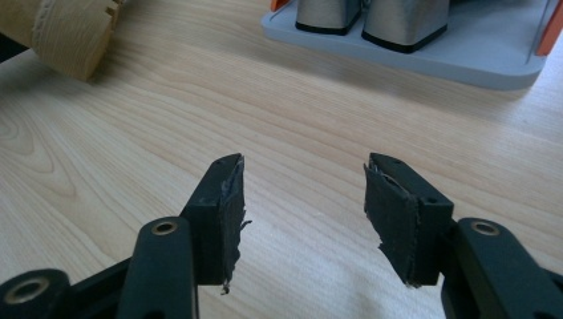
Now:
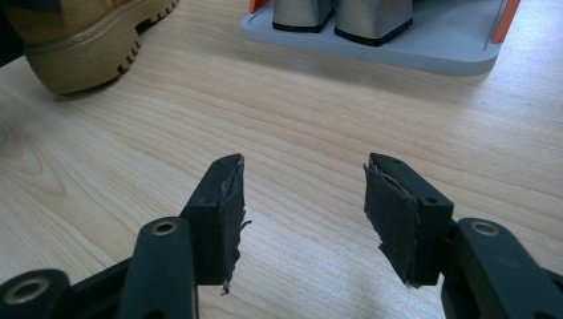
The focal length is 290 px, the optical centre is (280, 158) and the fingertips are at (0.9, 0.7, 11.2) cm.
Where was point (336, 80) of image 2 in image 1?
[363, 88]
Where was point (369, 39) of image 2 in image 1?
[401, 45]
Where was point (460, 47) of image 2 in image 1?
[499, 58]
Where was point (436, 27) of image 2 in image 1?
[472, 35]
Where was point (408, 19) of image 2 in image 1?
[442, 25]
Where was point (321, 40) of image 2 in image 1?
[348, 44]
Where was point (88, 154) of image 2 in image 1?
[100, 155]
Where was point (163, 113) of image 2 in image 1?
[179, 114]
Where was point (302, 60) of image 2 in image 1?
[326, 64]
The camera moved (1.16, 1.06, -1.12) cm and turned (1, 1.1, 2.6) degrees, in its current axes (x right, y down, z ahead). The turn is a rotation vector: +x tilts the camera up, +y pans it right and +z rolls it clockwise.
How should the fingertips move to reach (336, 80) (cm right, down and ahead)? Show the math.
Same point in image 1: (363, 88)
Lens distortion: small
Corrected for the turn = (363, 88) rotated by (-1, -1.1, -2.6) degrees = (354, 90)
Parallax in x = 354 - 336 = 18 px
Pixels from centre = 354 - 280 = 74 px
Depth = (focal length × move right - pixels from centre × move ahead) / parallax = (290 × 1.16 - 74 × (-1.12)) / 18 = (336.4 - (-82.88)) / 18 = 419.28 / 18 = 23.3 cm
Right of the camera = (x - centre x) × depth / focal length = (336 - 280) × 23.3 / 290 = 4.5 cm
Down from the camera = (y - centre y) × depth / focal length = (80 - 158) × 23.3 / 290 = -6.3 cm
From the fingertips = (right, down, depth) - fingertips = (4.5, -6.3, 23.3) - (0.9, 0.7, 11.2) = (3.6, -7.0, 12.1) cm
Would the fingertips close on that exact spot? no
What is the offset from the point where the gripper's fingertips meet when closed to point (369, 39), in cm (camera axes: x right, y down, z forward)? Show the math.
Same point in image 1: (401, 45)
Lens distortion: small
Corrected for the turn = (401, 45) rotated by (-1, -1.1, -2.6) degrees = (389, 46)
Parallax in x = 389 - 369 = 20 px
Pixels from centre = 389 - 280 = 109 px
Depth = (focal length × move right - pixels from centre × move ahead) / parallax = (290 × 1.16 - 109 × (-1.12)) / 20 = (336.4 - (-122.08)) / 20 = 458.48 / 20 = 22.9 cm
Right of the camera = (x - centre x) × depth / focal length = (369 - 280) × 22.9 / 290 = 7.0 cm
Down from the camera = (y - centre y) × depth / focal length = (39 - 158) × 22.9 / 290 = -9.4 cm
From the fingertips = (right, down, depth) - fingertips = (7.0, -9.4, 22.9) - (0.9, 0.7, 11.2) = (6.1, -10.1, 11.7) cm
Would the fingertips close on that exact spot? no
